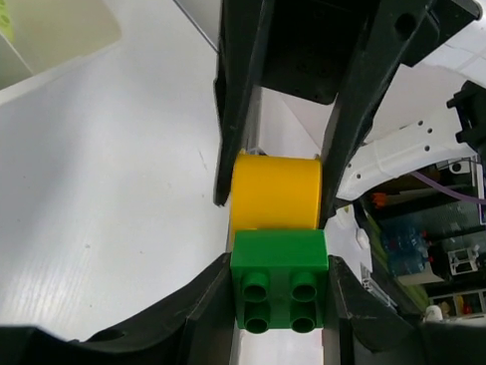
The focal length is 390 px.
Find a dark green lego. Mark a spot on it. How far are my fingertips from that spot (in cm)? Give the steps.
Where the fingertips would meet: pixel (272, 265), depth ~ 14.9 cm
Dark green lego: pixel (280, 279), depth ~ 12.9 cm
Ahead = object depth - fingertip depth = 12.9 - 14.9 = -2.0 cm
Right of the fingertips ~ 0.3 cm
Down from the fingertips ~ 0.2 cm
Distance = sqrt(ahead**2 + right**2 + down**2) = sqrt((-2.0)**2 + 0.3**2 + 0.2**2) = 2.0 cm
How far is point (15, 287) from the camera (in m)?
0.302
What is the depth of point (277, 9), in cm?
16.5
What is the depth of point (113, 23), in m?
0.342
